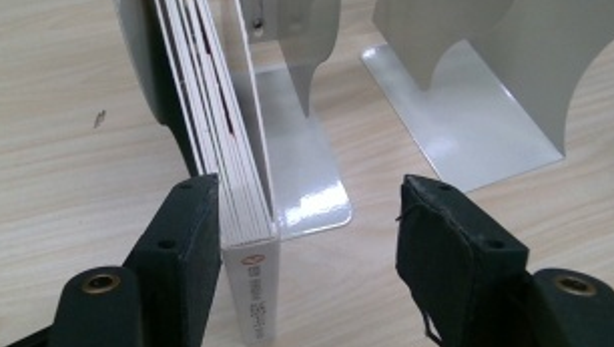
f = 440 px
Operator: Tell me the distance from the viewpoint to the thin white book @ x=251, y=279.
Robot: approximately 13.4 centimeters
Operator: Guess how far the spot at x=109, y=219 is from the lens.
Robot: approximately 25.1 centimeters
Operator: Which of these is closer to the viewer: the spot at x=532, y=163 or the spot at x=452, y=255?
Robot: the spot at x=452, y=255
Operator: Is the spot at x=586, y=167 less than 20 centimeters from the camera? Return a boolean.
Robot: false
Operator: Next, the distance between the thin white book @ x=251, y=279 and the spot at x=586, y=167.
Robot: approximately 25.7 centimeters
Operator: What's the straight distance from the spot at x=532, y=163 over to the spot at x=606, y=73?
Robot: approximately 11.6 centimeters
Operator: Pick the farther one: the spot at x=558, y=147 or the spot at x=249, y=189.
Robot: the spot at x=558, y=147
